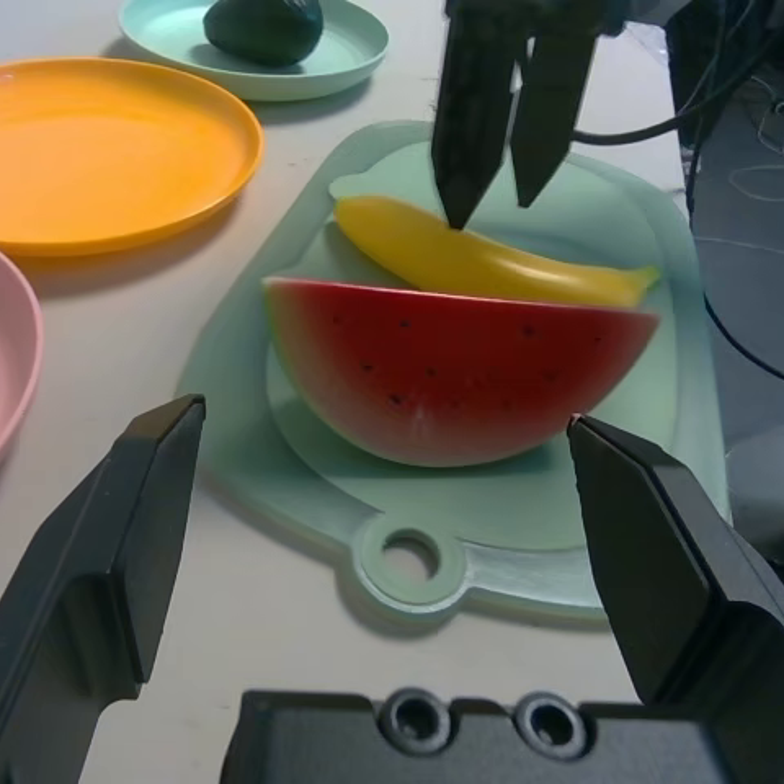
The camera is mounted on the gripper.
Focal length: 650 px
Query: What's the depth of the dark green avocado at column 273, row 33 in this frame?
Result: The camera is 43.5 cm from the dark green avocado at column 273, row 33.
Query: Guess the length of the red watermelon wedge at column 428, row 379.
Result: That's around 10.5 cm.
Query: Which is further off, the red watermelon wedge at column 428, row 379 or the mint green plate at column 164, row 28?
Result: That would be the mint green plate.
